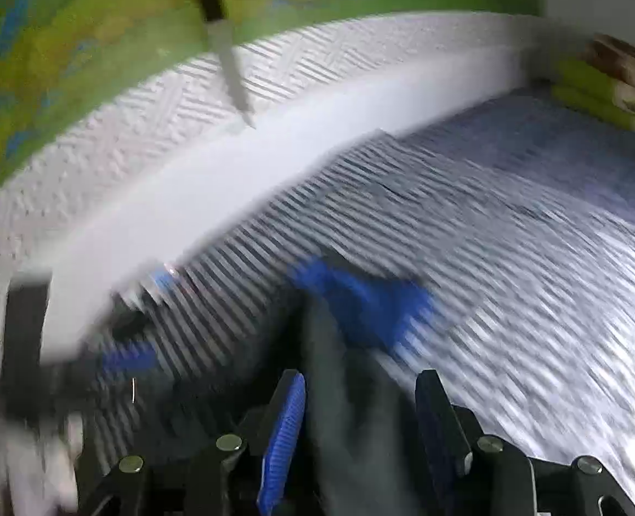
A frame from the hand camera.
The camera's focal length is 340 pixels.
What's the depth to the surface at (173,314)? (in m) 0.519m.
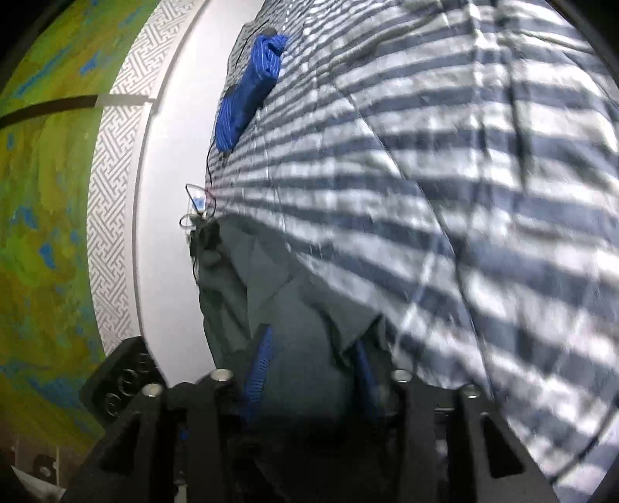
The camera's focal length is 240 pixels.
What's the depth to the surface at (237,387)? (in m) 0.074m.
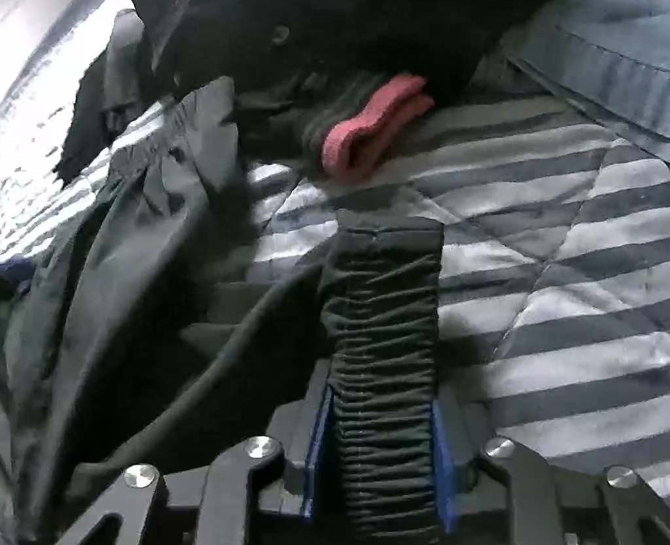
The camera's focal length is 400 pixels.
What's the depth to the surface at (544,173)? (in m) 0.141m.
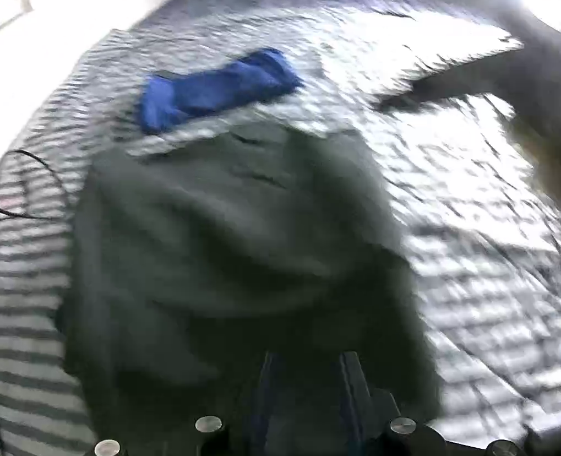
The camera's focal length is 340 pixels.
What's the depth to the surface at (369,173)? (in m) 0.292m.
